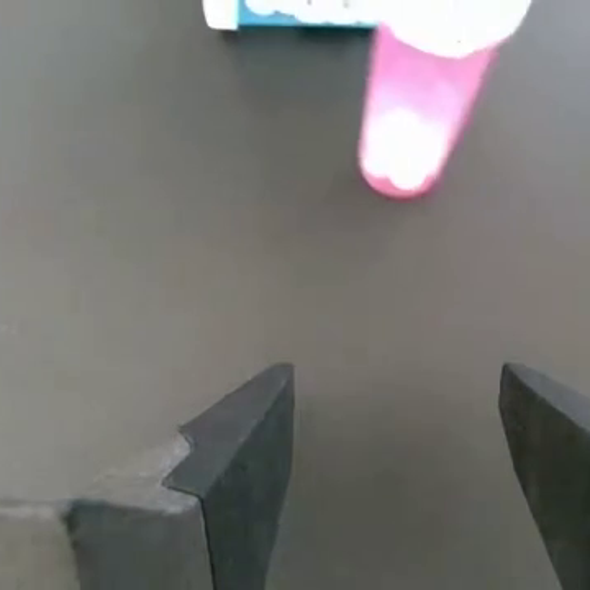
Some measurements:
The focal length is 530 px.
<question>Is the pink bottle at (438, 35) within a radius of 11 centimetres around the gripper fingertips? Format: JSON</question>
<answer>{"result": true}</answer>
